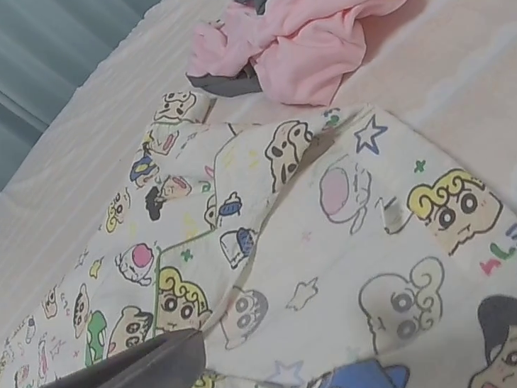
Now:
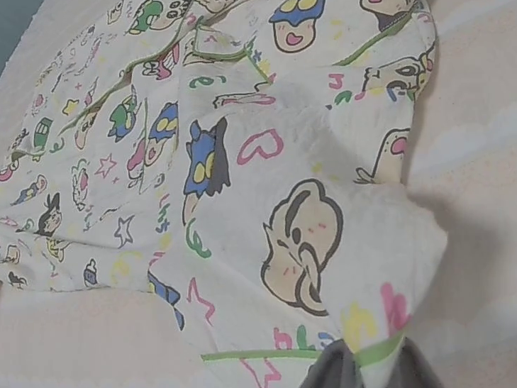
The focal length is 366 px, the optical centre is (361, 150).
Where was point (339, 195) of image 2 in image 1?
moved
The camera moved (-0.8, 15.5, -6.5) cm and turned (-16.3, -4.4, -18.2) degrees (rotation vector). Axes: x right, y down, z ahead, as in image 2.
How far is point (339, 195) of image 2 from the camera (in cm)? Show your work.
In image 1: it moved, so can't triangulate
Depth by eye ≈ 10.0 cm
